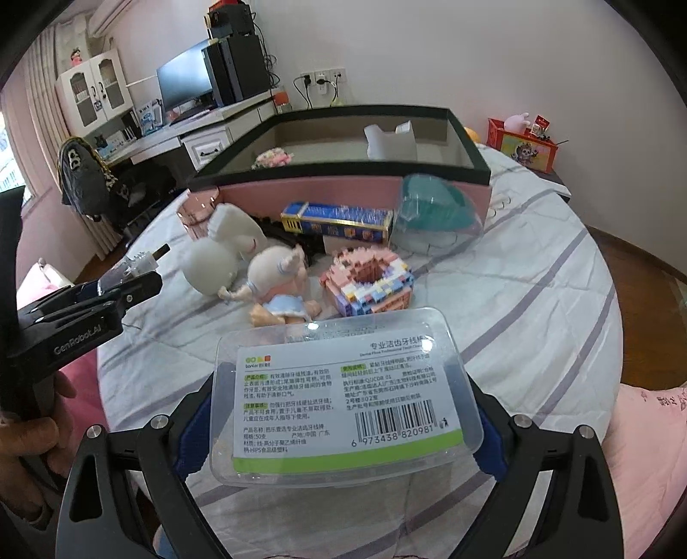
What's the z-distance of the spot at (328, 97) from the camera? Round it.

around 1.12 m

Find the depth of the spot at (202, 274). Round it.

around 0.18 m

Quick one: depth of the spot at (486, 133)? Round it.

around 1.02 m

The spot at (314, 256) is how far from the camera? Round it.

around 0.21 m

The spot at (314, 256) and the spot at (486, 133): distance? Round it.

around 1.38 m

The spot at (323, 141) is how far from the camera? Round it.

around 0.36 m

